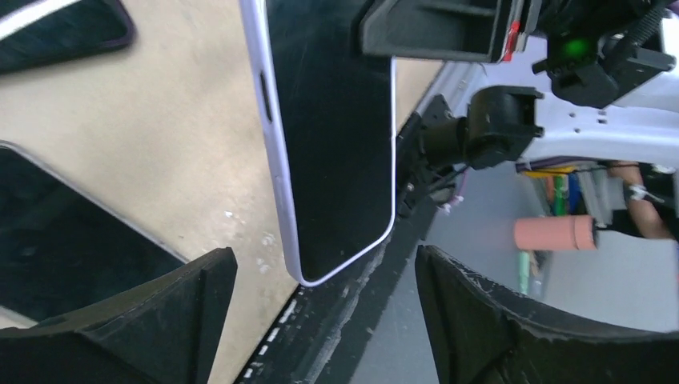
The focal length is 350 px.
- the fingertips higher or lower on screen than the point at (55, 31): Lower.
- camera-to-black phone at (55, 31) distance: 20.7 cm.
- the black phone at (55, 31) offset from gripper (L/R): 16.7 cm to the left.
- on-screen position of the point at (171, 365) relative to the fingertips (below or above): Below.
